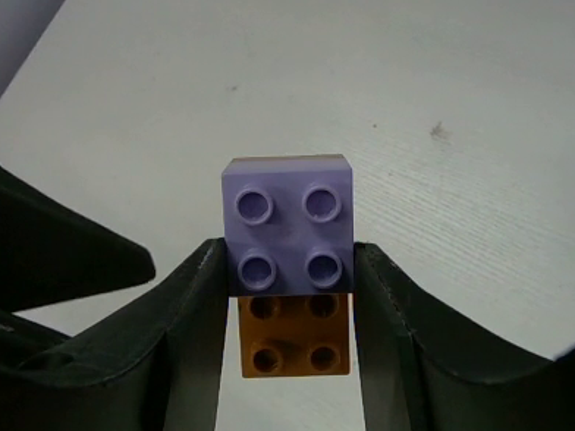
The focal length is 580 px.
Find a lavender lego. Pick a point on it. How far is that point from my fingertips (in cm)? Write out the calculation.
Where the fingertips would meet: pixel (289, 254), depth ≈ 14.9 cm
Lavender lego: pixel (286, 204), depth ≈ 13.8 cm
Ahead = object depth − fingertip depth = 13.8 − 14.9 = -1.1 cm
Right of the fingertips ≈ -0.1 cm
Down from the fingertips ≈ -1.3 cm
Straight-line distance = √(ahead² + right² + down²) = √((-1.1)² + (-0.1)² + (-1.3)²) = 1.7 cm
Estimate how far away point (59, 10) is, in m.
0.675
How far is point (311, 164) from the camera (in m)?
0.141
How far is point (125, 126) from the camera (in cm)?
55.9
